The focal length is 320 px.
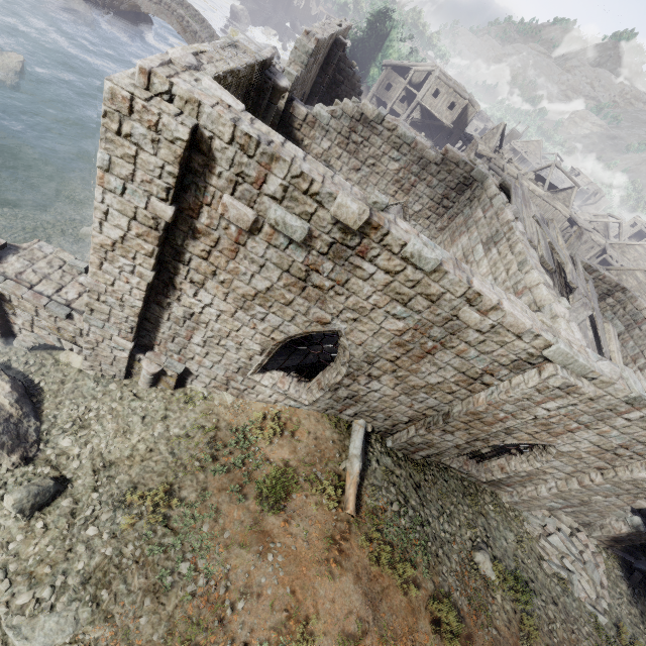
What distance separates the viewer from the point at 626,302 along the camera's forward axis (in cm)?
1630

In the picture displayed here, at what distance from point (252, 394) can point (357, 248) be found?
6.13 metres

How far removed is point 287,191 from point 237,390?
6.62m

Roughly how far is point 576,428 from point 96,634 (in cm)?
1204

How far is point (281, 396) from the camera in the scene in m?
9.95

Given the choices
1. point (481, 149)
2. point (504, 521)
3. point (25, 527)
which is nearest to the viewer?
point (25, 527)

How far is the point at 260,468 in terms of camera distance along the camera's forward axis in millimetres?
8844

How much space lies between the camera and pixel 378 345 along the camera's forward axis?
7.80m

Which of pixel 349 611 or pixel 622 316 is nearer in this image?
pixel 349 611

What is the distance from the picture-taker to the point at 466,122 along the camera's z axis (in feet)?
132

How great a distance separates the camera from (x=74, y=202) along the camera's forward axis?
16156 millimetres

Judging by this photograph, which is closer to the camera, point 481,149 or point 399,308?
point 399,308

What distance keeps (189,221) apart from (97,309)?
3.85m

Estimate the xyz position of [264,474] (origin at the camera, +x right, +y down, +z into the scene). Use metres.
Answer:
(-1.52, 3.99, 8.48)

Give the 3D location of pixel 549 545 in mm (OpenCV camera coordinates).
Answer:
(8172, 8027, 11648)

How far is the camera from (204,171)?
5602 mm

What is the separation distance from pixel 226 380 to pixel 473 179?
42.2ft

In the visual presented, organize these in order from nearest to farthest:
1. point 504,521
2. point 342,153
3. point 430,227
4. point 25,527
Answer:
point 25,527 < point 504,521 < point 342,153 < point 430,227

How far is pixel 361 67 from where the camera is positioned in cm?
4912

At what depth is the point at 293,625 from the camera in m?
6.55

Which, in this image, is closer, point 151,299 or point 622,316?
point 151,299

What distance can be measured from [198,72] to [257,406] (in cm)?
843

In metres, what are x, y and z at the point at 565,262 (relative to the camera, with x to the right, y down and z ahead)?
(9.99, -2.47, 13.29)
